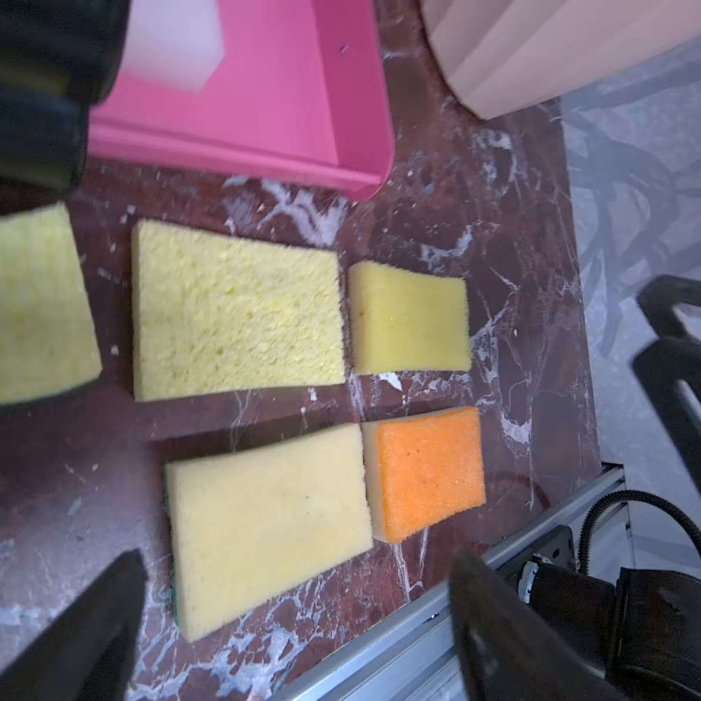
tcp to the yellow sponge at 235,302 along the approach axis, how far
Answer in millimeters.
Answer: 129
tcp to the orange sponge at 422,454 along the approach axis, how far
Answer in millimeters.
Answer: 151
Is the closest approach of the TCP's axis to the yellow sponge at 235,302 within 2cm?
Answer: No
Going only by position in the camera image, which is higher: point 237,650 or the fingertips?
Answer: The fingertips
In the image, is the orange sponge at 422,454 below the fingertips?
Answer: No
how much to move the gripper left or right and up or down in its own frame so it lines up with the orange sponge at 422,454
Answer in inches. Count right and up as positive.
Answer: +3.5, -3.8
